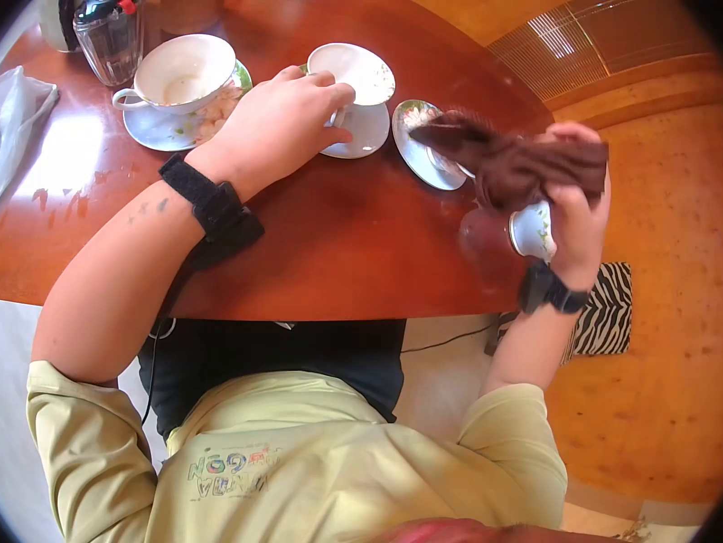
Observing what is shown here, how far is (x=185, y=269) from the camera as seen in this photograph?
23.7cm

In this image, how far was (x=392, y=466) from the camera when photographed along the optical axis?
211mm

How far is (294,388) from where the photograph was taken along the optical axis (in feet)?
1.141

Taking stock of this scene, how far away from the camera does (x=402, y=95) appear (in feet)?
1.304

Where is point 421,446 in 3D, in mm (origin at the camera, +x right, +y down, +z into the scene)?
(69, 197, 265)

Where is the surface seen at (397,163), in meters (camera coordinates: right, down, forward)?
(0.050, -0.150, 0.367)

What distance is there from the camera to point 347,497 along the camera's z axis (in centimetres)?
16.2

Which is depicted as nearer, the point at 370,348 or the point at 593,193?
the point at 593,193

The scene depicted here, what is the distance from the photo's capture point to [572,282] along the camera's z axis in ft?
0.789

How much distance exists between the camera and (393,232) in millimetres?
338

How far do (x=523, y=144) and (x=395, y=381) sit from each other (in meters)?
0.508

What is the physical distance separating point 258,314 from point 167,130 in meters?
0.222

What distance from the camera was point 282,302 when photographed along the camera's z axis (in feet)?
0.882

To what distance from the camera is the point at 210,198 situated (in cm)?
16.8

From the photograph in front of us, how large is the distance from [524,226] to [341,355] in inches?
16.11

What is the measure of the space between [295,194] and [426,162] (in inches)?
7.54

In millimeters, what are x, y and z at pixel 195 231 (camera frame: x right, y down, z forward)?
(-118, -29, 171)

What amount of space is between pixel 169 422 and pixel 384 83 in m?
0.555

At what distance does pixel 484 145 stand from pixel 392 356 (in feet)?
1.535
